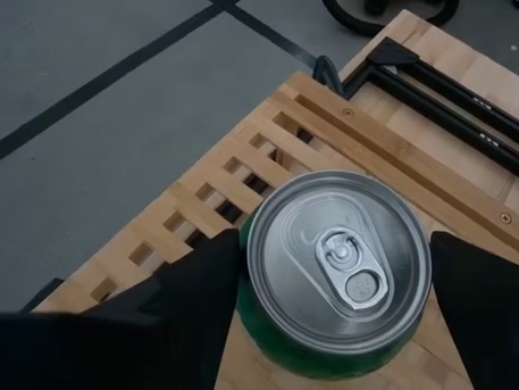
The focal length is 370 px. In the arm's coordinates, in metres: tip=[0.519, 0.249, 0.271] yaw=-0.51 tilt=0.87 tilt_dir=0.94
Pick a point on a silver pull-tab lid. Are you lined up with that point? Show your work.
Silver pull-tab lid: pixel (351, 268)
Where the gripper would land, going straight down: (344, 253)
Error right in the image ≈ 0.000 m
Error up in the image ≈ -0.006 m
Image right, in the arm's axes = (cos(yaw), sin(yaw)) = (cos(-0.51), sin(-0.51)) = (0.873, -0.488)
Image up, in the arm's axes = (-sin(yaw), cos(yaw)) = (0.488, 0.873)
Move = error right * image right + error up * image up = 0.000 * (0.873, -0.488) + (-0.006) * (0.488, 0.873) = (-0.003, -0.005) m
Target = tip + move = (0.519, 0.249) + (-0.003, -0.005) = (0.516, 0.244) m
Length of the move = sqrt((-0.003)^2 + (-0.005)^2) = 0.006 m
Lined up (within 0.02 m)? 0.006 < 0.02, so yes
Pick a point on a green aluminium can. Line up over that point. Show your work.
Green aluminium can: pixel (334, 288)
Where the gripper would land, going straight down: (344, 253)
Error right in the image ≈ -0.004 m
Error up in the image ≈ -0.011 m
Image right, in the arm's axes = (cos(yaw), sin(yaw)) = (cos(-0.51), sin(-0.51)) = (0.873, -0.488)
Image up, in the arm's axes = (-sin(yaw), cos(yaw)) = (0.488, 0.873)
Move = error right * image right + error up * image up = -0.004 * (0.873, -0.488) + (-0.011) * (0.488, 0.873) = (-0.009, -0.008) m
Target = tip + move = (0.519, 0.249) + (-0.009, -0.008) = (0.510, 0.241) m
Length of the move = sqrt((-0.009)^2 + (-0.008)^2) = 0.012 m
Already lined up (within 0.02 m)? 0.012 < 0.02, so yes
